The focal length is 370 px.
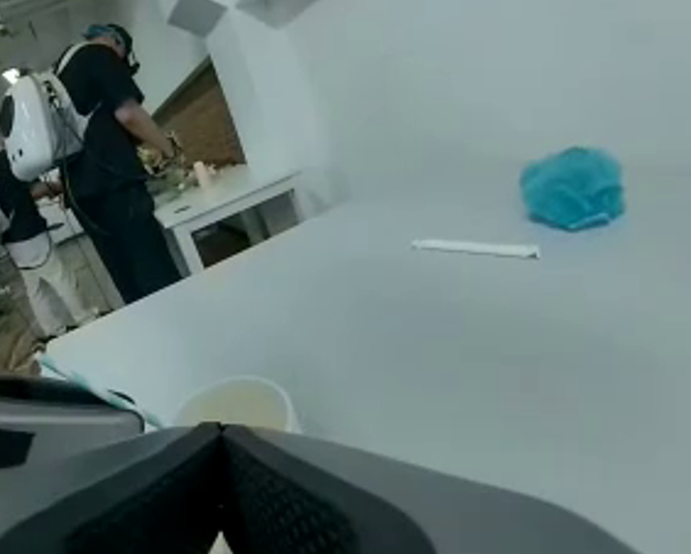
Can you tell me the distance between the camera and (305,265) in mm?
572

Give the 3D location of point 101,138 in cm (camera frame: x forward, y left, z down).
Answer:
(111.4, 88.1, -52.4)

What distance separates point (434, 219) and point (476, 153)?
0.522 metres

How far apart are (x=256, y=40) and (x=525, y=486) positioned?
1613mm

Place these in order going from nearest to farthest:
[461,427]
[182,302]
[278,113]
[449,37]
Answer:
[461,427]
[182,302]
[449,37]
[278,113]

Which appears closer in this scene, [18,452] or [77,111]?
[18,452]

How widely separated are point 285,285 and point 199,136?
244.8 centimetres

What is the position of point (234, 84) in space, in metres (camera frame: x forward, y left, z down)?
(1.497, 0.465, -0.877)

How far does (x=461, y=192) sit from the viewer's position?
699mm

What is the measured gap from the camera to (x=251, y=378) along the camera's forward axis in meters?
0.225

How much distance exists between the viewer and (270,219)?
1903 millimetres

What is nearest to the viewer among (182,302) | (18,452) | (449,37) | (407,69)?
(18,452)

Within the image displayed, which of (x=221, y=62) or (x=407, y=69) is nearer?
(x=407, y=69)

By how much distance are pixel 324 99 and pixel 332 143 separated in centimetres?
18.4

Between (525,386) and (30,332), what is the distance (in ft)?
10.696

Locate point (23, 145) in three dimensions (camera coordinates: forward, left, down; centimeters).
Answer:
(94.7, 113.1, -48.0)

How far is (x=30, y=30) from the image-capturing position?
2.715 metres

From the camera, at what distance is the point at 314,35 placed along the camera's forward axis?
4.033 feet

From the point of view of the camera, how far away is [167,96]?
98.93 inches

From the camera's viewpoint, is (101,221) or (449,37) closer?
(449,37)

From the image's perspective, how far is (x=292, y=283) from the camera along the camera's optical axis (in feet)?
1.740

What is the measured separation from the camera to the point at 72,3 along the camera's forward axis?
86.02 inches

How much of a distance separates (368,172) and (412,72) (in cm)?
44.5
